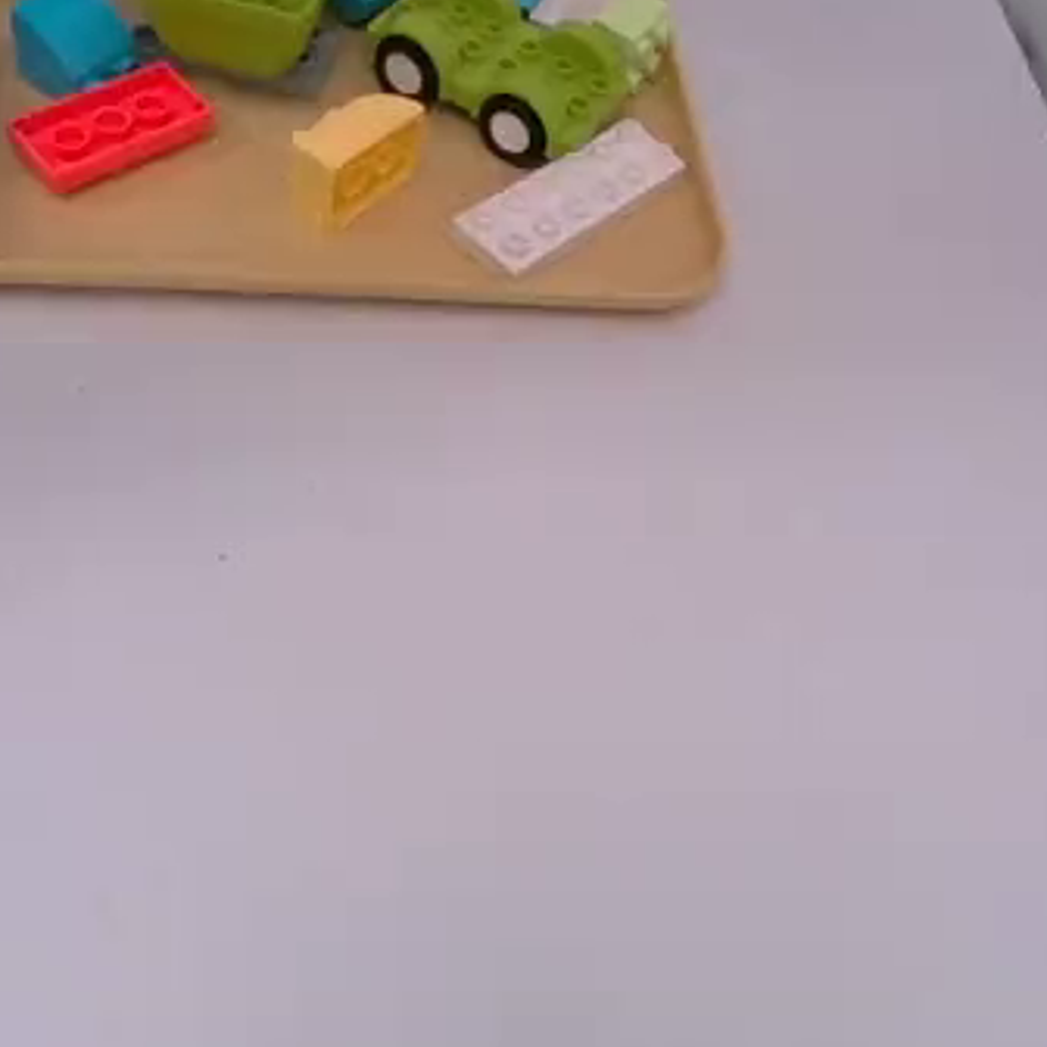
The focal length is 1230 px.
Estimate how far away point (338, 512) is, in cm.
37.1
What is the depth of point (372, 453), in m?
0.386
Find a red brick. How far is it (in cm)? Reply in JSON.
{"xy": [110, 126], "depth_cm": 43.5}
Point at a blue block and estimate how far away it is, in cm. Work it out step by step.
Location: (73, 26)
Endpoints: (18, 53), (115, 11)
Span in the image = √((115 - 18)² + (53 - 11)²) = 106 px
Physical span ≈ 3.8 cm
Depth = focal length · physical span / span in the image = 1230 · 3.8 / 106 = 44.1 cm
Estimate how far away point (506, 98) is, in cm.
45.3
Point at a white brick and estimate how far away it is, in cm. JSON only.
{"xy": [568, 194], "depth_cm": 45.0}
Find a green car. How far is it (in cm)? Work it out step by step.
Location: (506, 63)
Endpoints: (396, 5), (609, 123)
Span in the image = √((609 - 396)² + (123 - 5)²) = 244 px
Physical span ≈ 9.4 cm
Depth = focal length · physical span / span in the image = 1230 · 9.4 / 244 = 47.4 cm
